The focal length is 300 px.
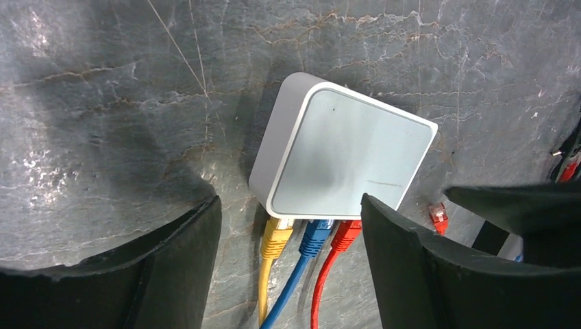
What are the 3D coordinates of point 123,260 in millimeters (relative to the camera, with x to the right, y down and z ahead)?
(-43, 24, 74)

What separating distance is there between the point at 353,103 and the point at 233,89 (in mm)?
55

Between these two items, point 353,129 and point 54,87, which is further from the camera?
point 353,129

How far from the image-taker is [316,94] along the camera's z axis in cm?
12.6

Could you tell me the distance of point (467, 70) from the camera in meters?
0.209

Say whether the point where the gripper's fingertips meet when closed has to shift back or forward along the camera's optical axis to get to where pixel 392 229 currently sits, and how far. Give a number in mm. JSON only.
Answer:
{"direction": "back", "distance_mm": 46}

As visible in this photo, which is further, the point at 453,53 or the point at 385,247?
the point at 453,53

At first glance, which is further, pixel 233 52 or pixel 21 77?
pixel 233 52

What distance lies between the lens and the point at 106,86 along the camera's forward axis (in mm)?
106

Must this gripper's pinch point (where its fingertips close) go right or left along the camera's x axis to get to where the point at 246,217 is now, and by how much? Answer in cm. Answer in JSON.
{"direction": "left", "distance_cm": 2.5}

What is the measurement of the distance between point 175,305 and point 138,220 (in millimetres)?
58

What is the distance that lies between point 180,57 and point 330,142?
0.074 metres

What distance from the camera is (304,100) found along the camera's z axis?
125 mm

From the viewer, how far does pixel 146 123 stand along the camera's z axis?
0.119m

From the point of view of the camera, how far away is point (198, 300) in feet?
0.373

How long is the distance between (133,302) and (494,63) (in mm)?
266

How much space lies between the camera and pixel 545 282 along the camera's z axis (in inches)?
1.72

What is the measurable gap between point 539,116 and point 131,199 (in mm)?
375

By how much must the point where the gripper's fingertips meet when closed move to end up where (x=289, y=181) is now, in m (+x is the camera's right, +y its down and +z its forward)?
(-0.001, -0.011, -0.009)

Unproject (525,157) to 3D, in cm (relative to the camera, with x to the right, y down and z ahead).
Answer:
(26.0, -0.9, 33.3)

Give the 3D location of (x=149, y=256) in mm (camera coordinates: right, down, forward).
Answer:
(-39, 24, 78)

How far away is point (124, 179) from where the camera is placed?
124 millimetres

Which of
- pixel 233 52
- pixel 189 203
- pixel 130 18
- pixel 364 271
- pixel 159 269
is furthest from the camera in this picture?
pixel 364 271

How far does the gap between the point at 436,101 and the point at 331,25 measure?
106mm

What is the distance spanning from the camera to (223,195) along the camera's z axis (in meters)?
0.152

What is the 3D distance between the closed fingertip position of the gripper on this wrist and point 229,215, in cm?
3.6

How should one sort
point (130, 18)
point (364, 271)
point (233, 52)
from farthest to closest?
point (364, 271) > point (233, 52) > point (130, 18)
